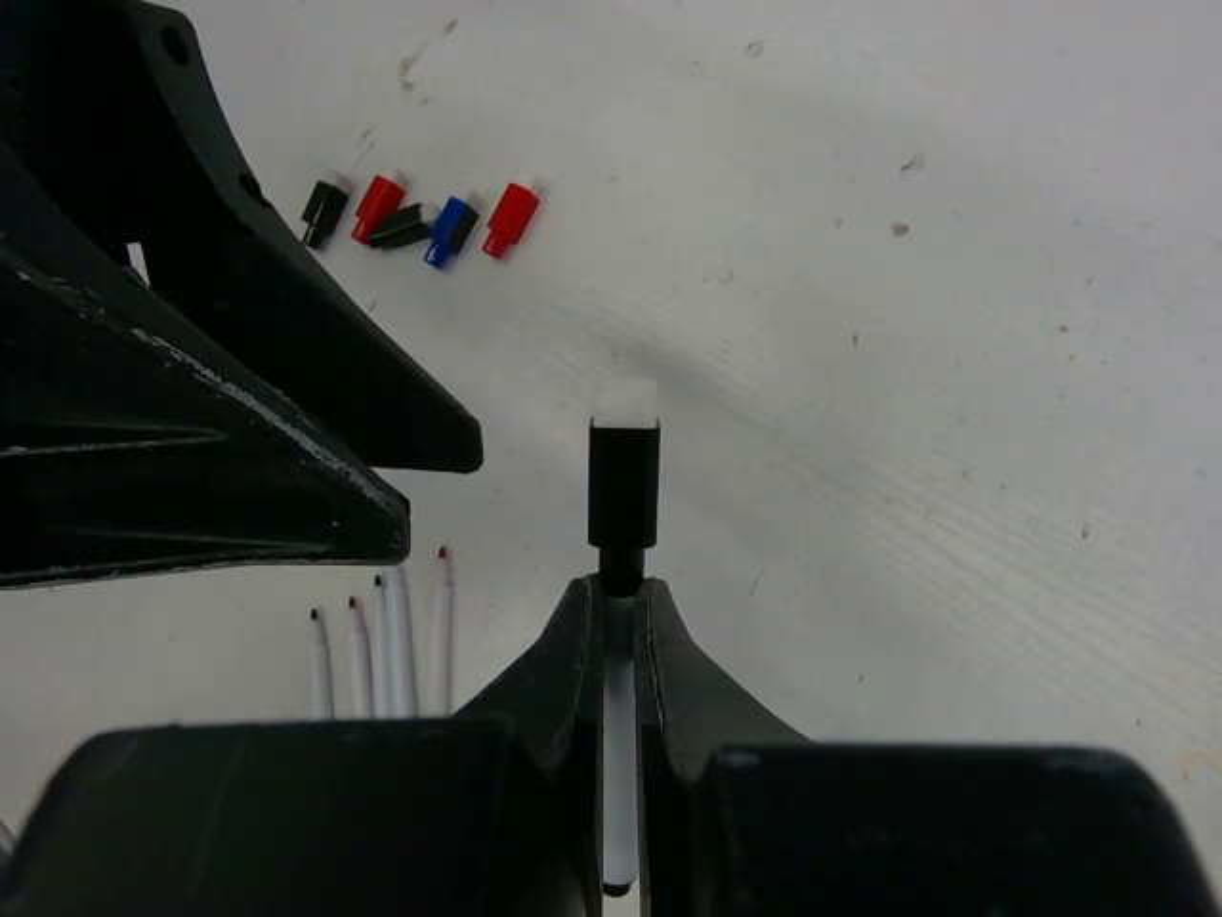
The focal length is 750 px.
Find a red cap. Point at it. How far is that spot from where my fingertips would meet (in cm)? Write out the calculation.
Where the fingertips would meet: pixel (619, 561), depth ~ 14.9 cm
Red cap: pixel (520, 201), depth ~ 34.3 cm
Ahead = object depth - fingertip depth = 34.3 - 14.9 = 19.4 cm
Right of the fingertips ~ -4.7 cm
Down from the fingertips ~ -14.1 cm
Distance = sqrt(ahead**2 + right**2 + down**2) = sqrt(19.4**2 + (-4.7)**2 + (-14.1)**2) = 24.4 cm
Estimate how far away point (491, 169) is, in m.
0.36
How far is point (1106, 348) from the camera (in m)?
0.27
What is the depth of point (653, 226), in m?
0.33
